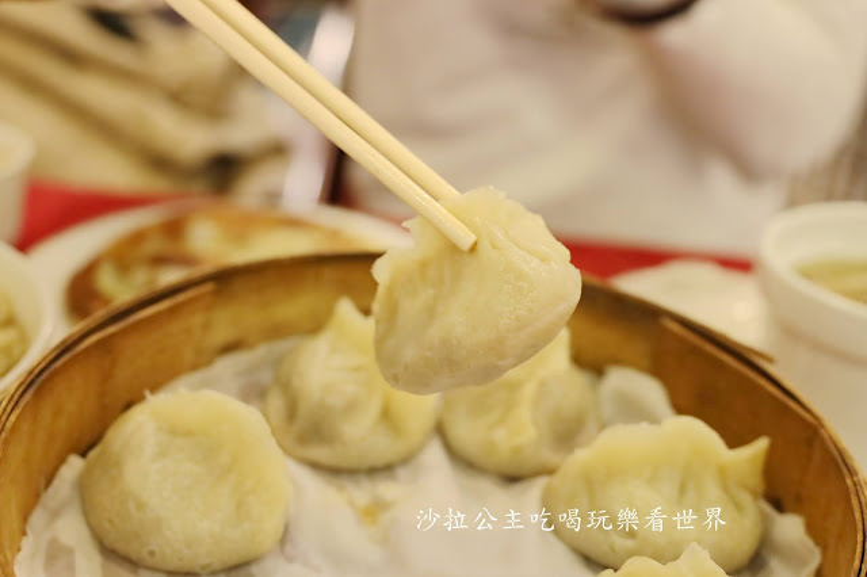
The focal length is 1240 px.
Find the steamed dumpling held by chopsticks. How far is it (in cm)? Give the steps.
Pixel: (470, 295)
Edges: (381, 366), (552, 236)
Span in pixels = √((552 - 381)² + (366 - 236)²) = 215 px
Real span ≈ 5.7 cm
Distance = focal length × real span / span in pixels = 1240 × 5.7 / 215 = 32.9 cm
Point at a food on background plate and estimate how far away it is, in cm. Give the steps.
Pixel: (197, 251)
Edges: (72, 278), (367, 240)
Span in pixels = √((367 - 72)² + (278 - 240)²) = 297 px
Real span ≈ 12.6 cm
Distance = focal length × real span / span in pixels = 1240 × 12.6 / 297 = 52.6 cm
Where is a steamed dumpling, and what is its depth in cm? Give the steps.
Pixel: (661, 489)
Edges: (545, 492), (762, 492)
Span in pixels = 762 - 545 = 217 px
Real span ≈ 6.5 cm
Distance = focal length × real span / span in pixels = 1240 × 6.5 / 217 = 37.1 cm
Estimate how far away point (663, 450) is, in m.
0.372
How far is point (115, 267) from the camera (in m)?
0.501
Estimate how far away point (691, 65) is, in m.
0.558
